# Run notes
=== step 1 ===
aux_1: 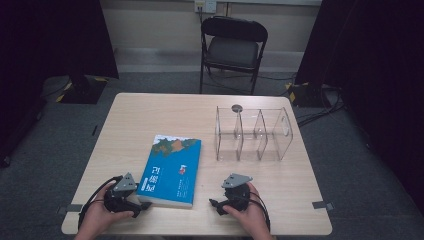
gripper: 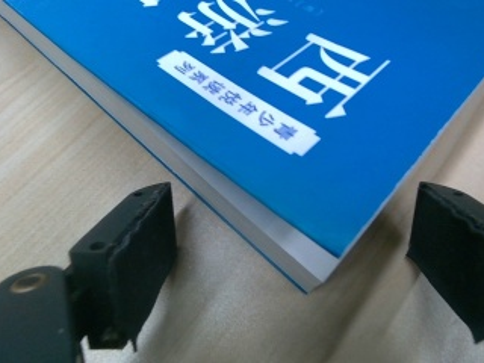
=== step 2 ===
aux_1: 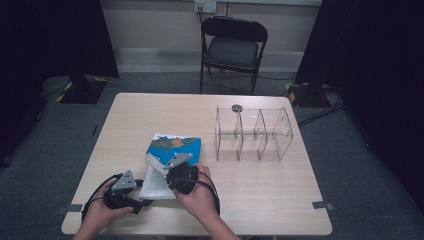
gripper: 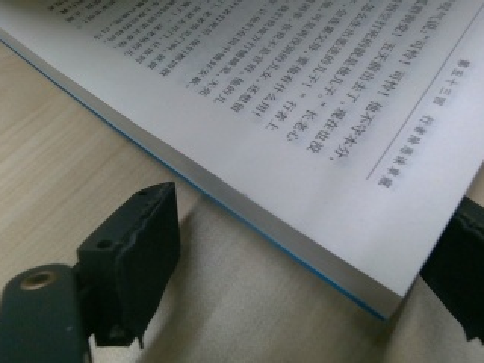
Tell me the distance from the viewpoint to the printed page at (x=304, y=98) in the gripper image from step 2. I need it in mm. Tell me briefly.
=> Around 99 mm.
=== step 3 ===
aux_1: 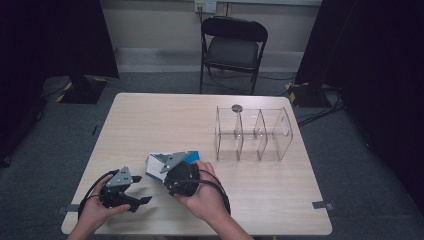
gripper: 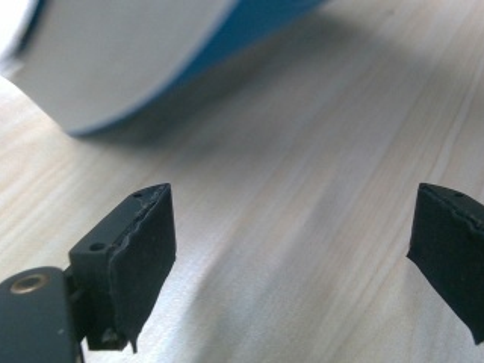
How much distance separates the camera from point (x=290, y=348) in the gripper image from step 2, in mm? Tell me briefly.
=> 96 mm, roughly.
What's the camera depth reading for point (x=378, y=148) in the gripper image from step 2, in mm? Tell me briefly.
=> Depth: 87 mm.
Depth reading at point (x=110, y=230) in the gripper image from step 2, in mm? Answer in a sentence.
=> Its depth is about 70 mm.
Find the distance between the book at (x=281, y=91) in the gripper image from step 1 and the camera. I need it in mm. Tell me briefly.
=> Around 85 mm.
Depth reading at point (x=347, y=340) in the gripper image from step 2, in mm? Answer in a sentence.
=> It's about 96 mm away.
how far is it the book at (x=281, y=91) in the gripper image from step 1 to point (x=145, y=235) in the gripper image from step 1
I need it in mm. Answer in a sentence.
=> I'd say 49 mm.
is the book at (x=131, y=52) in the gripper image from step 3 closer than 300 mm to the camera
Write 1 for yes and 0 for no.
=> 1
